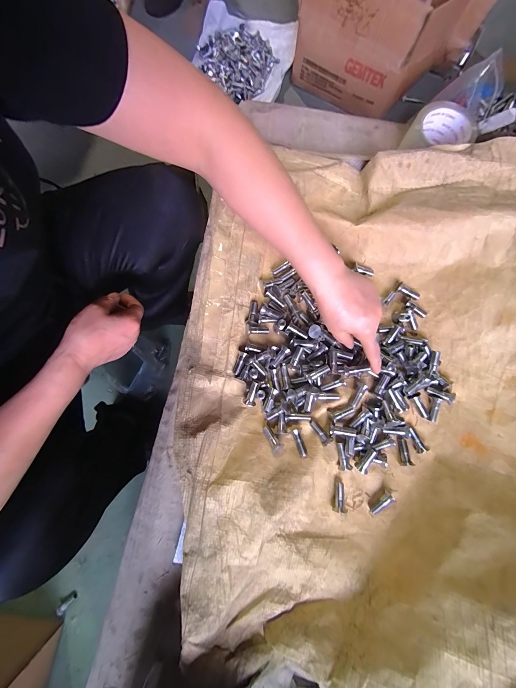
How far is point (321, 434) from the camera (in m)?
0.351
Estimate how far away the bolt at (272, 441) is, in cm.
35.5
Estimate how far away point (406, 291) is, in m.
0.398
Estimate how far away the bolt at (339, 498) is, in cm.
35.1
